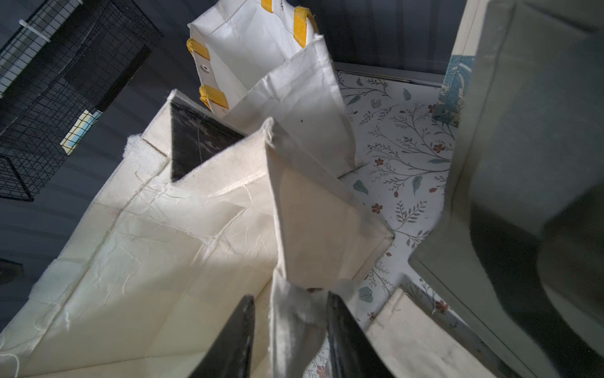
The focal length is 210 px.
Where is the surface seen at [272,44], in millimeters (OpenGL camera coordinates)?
(-44, 286, -461)

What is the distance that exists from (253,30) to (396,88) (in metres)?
0.312

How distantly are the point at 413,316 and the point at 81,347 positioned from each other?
383 mm

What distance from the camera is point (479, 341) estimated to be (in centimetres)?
24.0

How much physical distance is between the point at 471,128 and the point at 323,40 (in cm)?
15.3

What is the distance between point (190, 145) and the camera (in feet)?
0.469

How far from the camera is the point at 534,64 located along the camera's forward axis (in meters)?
0.111

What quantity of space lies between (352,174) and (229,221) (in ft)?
0.762

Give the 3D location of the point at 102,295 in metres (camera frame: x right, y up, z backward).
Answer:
(-0.211, -0.114, -0.234)

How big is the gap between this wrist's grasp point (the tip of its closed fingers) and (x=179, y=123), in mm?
130

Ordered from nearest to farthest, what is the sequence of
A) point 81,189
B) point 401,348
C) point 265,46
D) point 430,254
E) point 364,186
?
point 401,348 → point 430,254 → point 364,186 → point 265,46 → point 81,189

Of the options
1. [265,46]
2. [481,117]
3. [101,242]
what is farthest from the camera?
[265,46]

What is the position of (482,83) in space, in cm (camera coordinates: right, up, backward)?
(12.0, 6.0, -13.3)

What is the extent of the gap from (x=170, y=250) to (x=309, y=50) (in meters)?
0.282

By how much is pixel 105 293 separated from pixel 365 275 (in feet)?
1.079

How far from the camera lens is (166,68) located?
54.7cm

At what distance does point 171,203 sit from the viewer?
0.817 ft

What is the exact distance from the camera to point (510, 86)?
0.125 m

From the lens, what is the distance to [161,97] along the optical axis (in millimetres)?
563

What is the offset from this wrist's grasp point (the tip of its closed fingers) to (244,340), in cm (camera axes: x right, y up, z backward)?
(-1.8, -0.1, 2.0)

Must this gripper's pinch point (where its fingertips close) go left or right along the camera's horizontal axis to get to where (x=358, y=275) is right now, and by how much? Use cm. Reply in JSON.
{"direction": "right", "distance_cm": 9.8}

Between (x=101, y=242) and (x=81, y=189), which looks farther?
(x=81, y=189)

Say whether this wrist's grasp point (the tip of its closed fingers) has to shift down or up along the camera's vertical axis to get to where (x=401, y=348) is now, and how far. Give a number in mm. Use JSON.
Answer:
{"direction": "down", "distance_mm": 141}

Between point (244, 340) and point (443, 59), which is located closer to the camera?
point (244, 340)

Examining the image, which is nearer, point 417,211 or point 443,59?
point 417,211

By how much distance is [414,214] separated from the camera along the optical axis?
0.322 m

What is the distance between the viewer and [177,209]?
0.256 m
